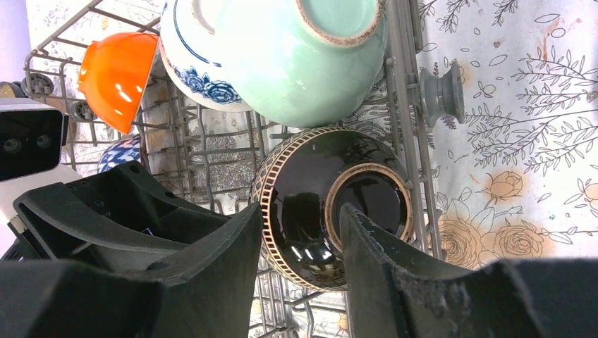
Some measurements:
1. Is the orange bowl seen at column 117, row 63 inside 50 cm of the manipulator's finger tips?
yes
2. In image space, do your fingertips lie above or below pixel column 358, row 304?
above
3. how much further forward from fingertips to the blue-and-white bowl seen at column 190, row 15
13.1 cm
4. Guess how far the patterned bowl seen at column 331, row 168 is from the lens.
16.9 cm
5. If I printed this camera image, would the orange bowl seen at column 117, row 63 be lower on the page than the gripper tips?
no
